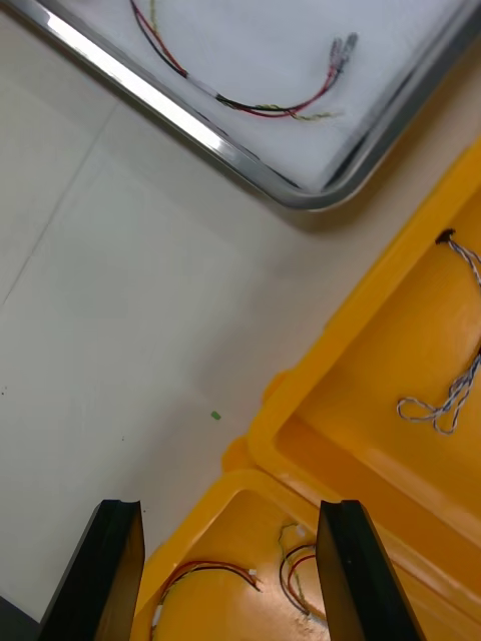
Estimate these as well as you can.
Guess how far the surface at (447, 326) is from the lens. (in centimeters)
27.8 centimeters
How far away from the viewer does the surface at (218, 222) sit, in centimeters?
28.7 centimeters
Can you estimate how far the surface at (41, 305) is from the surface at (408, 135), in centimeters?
29.3 centimeters
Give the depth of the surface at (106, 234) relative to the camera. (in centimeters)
29.3 centimeters
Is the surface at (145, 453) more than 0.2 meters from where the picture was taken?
yes
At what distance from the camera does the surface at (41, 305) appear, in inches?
12.1 inches
